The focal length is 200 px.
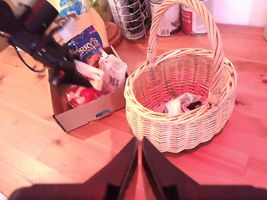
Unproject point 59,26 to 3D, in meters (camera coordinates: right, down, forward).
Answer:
(-0.152, -0.152, 0.422)

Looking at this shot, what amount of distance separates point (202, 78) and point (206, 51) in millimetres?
61

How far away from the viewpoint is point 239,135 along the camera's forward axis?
1.326 ft

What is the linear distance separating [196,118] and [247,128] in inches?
6.45

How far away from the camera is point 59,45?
0.42 meters

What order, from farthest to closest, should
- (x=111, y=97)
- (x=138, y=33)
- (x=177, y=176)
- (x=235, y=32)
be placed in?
1. (x=138, y=33)
2. (x=235, y=32)
3. (x=111, y=97)
4. (x=177, y=176)

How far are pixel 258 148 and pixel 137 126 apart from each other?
23.1 cm

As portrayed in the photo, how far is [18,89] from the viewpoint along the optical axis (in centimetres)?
66.6

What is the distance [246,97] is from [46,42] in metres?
0.45

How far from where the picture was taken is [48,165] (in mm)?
447

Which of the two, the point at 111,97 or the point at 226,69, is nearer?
the point at 226,69

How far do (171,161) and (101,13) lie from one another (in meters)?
0.65

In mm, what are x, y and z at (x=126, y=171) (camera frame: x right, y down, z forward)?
(-3, 31, 87)

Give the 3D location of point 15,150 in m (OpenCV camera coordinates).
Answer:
(-0.286, 0.121, 0.496)

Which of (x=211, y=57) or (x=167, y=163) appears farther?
(x=211, y=57)

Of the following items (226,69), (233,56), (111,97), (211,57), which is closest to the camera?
(226,69)

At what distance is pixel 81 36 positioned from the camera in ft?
1.92

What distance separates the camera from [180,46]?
654 mm

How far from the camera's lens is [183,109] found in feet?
1.47

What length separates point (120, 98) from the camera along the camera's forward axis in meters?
0.49

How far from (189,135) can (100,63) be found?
0.907ft

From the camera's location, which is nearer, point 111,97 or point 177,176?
point 177,176

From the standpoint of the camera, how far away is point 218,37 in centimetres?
26.4
